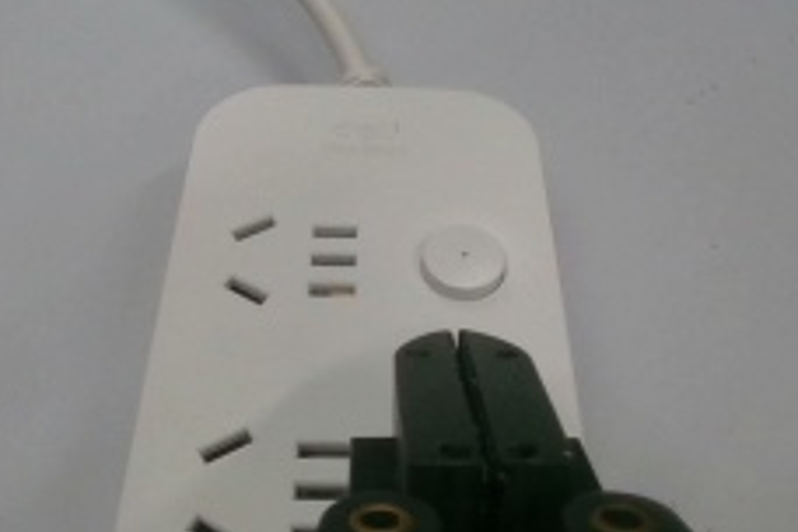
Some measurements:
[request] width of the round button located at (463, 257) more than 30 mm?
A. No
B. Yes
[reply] A
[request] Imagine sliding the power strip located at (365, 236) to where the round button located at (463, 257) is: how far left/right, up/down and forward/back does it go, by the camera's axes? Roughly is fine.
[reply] right by 17 mm, down by 4 mm, back by 4 mm
